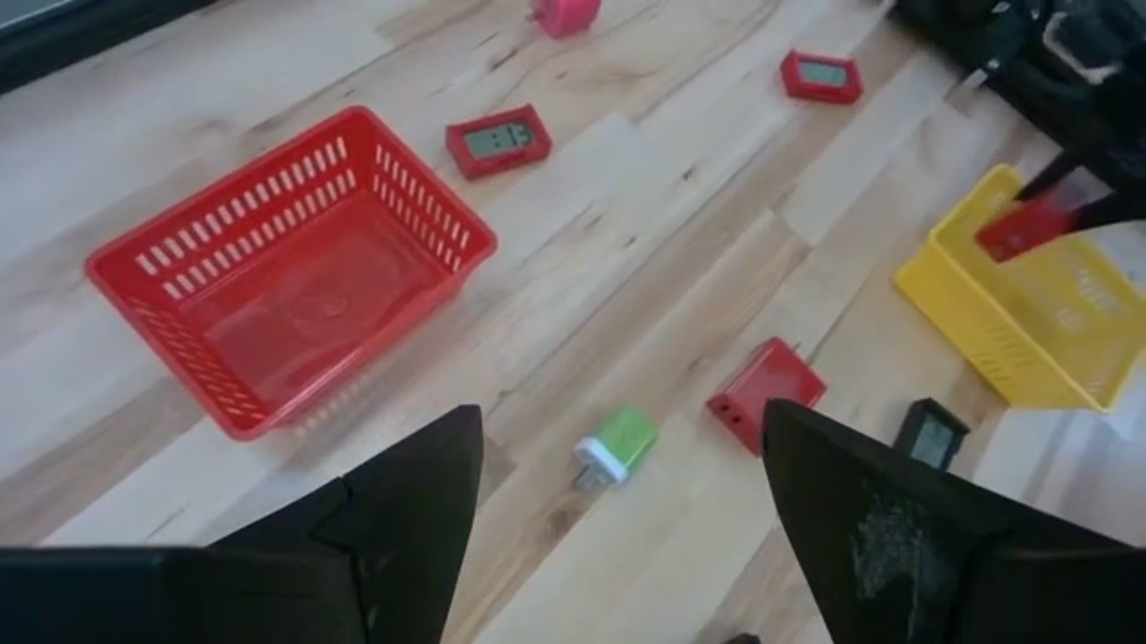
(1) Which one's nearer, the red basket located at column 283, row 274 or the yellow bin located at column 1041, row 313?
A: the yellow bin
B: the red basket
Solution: B
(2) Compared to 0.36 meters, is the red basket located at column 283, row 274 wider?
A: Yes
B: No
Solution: B
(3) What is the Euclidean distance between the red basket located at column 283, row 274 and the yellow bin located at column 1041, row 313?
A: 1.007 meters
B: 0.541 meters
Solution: B
